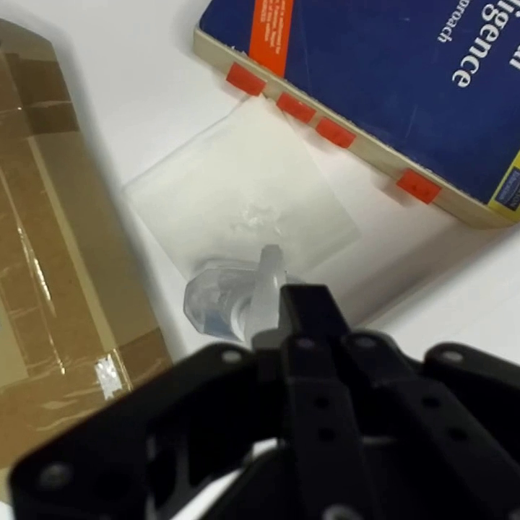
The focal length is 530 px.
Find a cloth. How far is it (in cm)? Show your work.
Location: (231, 188)
Opposite edges: (171, 261), (314, 161)
Apparent span = √((314 - 171)² + (261 - 161)²) = 174 px
Actual span ≈ 12.5 cm
Depth = focal length · actual span / apparent span = 530 · 12.5 / 174 = 38.1 cm
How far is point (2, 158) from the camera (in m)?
0.316
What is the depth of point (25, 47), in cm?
32.8
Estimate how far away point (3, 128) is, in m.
0.315
